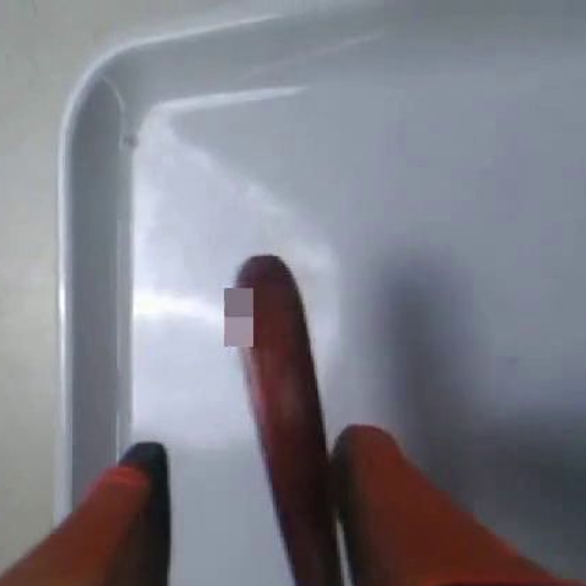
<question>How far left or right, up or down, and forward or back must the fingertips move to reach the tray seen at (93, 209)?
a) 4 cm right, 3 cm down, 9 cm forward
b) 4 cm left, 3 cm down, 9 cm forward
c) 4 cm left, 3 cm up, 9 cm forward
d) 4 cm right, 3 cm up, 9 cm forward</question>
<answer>c</answer>
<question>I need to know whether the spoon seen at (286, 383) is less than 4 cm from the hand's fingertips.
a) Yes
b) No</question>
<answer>a</answer>
